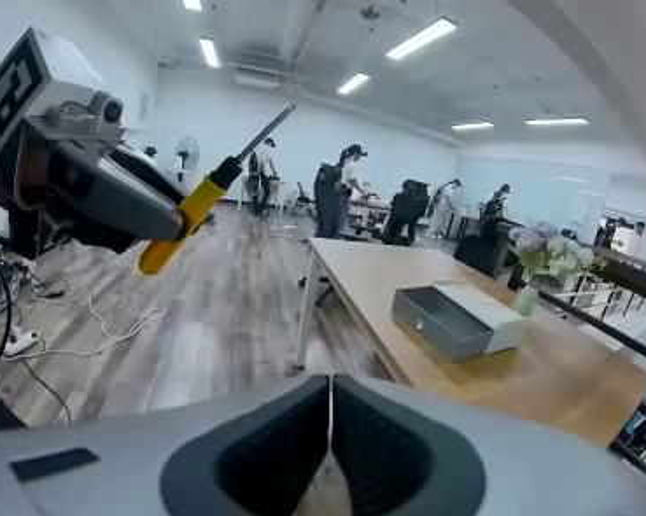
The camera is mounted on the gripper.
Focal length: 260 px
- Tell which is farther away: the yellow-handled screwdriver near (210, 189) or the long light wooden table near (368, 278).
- The long light wooden table.
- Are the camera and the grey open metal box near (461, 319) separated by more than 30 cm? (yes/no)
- Yes.
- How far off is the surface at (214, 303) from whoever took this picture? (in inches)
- 76.3 in.
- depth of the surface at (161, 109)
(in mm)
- 4656 mm.
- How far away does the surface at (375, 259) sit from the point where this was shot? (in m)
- 1.109 m.
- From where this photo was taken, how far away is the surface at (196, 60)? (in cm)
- 435.8 cm.
